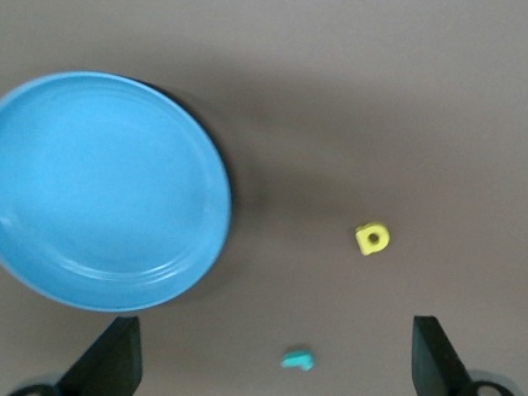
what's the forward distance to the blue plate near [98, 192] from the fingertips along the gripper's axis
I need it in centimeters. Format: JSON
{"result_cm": 21.8}

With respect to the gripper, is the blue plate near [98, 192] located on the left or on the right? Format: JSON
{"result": "left"}

